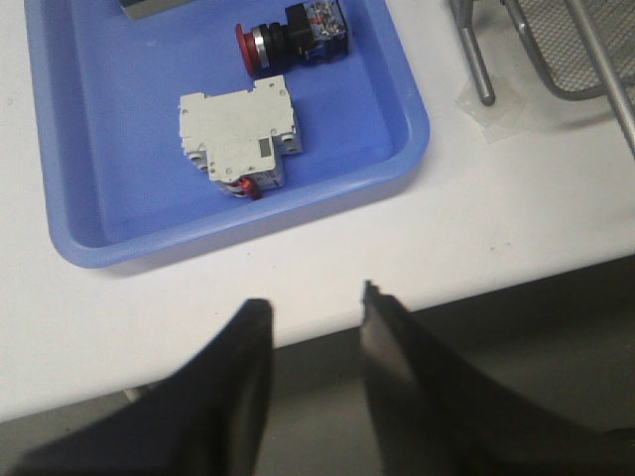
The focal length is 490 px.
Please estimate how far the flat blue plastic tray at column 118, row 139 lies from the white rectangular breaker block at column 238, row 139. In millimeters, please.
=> 110 mm.
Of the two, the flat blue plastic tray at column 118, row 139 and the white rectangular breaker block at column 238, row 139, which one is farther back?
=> The flat blue plastic tray.
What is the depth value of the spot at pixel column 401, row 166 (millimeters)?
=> 303 mm.
